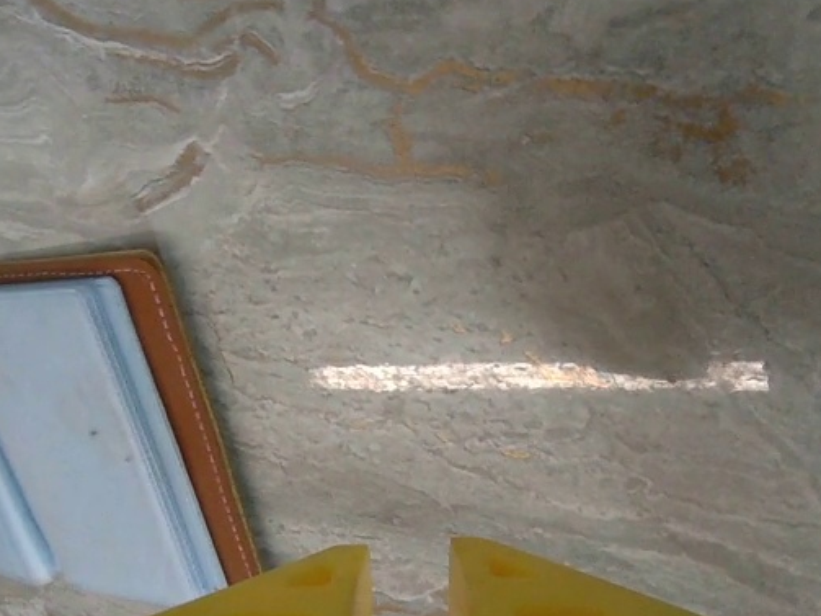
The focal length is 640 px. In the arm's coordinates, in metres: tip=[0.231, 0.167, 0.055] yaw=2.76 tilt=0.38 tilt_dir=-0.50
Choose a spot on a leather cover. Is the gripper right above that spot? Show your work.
Leather cover: at (137, 272)
Spot straight below the gripper: (488, 422)
Gap right in the image ≈ -0.077 m
Gap up in the image ≈ 0.028 m
Image right, in the arm's axes = (cos(yaw), sin(yaw)) = (cos(2.76), sin(2.76)) = (-0.928, 0.372)
Image up, in the arm's axes = (-sin(yaw), cos(yaw)) = (-0.372, -0.928)
Move = gap right · image right + gap up · image up = -0.077 · (-0.928, 0.372) + 0.028 · (-0.372, -0.928) = (0.061, -0.055) m
New position = tip + move = (0.231, 0.167) + (0.061, -0.055) = (0.292, 0.112) m
Length of the move = √(0.061² + (-0.055)²) = 0.082 m
Lined up (within 0.02 m)? 0.082 ≥ 0.02, so no
